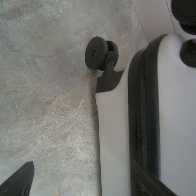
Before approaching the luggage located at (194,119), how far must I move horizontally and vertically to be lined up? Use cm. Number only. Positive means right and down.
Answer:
(10.2, -3.2)
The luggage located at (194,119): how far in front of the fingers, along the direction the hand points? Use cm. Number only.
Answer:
2.1
